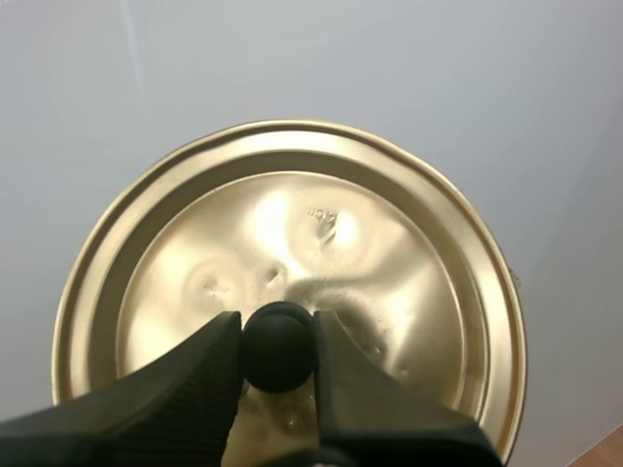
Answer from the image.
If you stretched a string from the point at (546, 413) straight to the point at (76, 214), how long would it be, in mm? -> 633 millimeters
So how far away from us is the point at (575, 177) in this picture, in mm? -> 440 millimeters
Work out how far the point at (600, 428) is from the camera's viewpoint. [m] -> 0.56 meters
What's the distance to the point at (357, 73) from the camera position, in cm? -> 38 centimeters
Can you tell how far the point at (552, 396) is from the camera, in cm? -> 52 centimeters
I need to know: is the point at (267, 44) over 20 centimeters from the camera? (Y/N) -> Y
